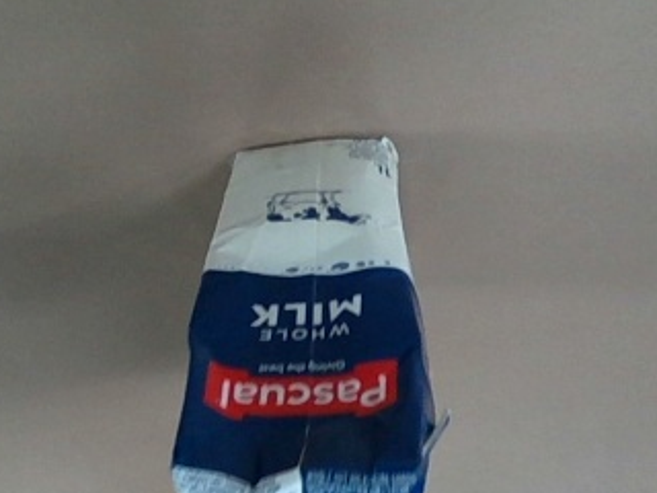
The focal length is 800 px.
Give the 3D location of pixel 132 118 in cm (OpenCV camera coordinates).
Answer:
(-8.6, -5.5, 35.7)

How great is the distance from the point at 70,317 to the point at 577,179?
258mm

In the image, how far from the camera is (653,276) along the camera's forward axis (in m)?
0.401

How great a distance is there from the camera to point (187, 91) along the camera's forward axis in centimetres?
35.2

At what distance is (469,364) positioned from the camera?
42.5 cm

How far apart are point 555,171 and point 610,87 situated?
43mm

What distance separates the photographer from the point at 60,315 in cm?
40.4

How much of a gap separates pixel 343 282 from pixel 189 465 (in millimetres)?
88

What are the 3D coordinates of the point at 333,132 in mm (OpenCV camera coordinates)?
(2, -50, 363)

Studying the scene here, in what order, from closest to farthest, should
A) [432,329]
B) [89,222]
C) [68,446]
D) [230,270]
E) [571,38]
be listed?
[230,270] < [571,38] < [89,222] < [432,329] < [68,446]

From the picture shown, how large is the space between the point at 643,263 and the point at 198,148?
0.225 meters

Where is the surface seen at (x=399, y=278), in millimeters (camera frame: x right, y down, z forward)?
(24, 11, 266)

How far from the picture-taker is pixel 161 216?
14.95 inches

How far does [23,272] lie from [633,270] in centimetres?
30.3

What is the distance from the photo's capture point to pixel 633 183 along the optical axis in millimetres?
377

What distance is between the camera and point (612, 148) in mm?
368

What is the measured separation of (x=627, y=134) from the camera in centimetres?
36.5

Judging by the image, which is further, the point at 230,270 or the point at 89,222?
the point at 89,222

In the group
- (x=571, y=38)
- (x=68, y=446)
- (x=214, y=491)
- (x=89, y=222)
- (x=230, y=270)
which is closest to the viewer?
(x=214, y=491)

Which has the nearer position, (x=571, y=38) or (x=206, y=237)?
(x=571, y=38)

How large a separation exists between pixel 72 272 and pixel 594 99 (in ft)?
0.842

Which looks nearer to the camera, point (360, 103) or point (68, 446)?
point (360, 103)

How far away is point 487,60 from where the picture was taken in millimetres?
348
